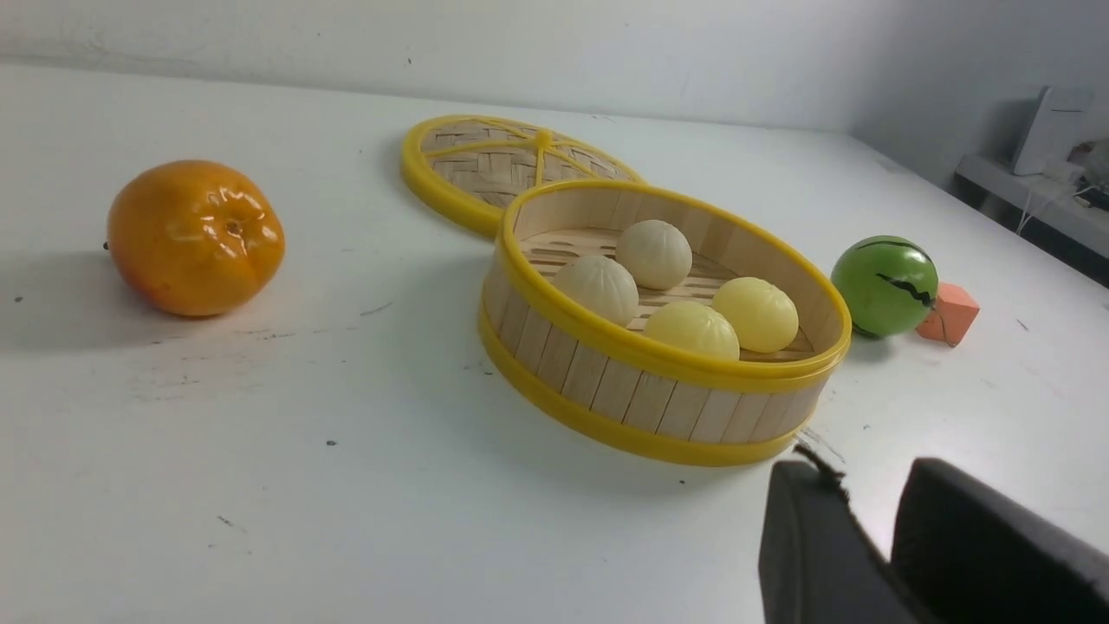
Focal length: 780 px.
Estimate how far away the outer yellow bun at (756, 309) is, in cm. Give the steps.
True size ≈ 5.3 cm
Edges: (734, 279), (784, 347)
Size in pixels = √((784 − 734)² + (347 − 279)²) = 84 px
Distance from the camera = focal length × true size ÷ size in pixels = 780 × 5.3 ÷ 84 = 49.2 cm
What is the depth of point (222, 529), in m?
0.315
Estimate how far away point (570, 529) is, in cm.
36.5
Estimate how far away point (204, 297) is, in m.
0.393
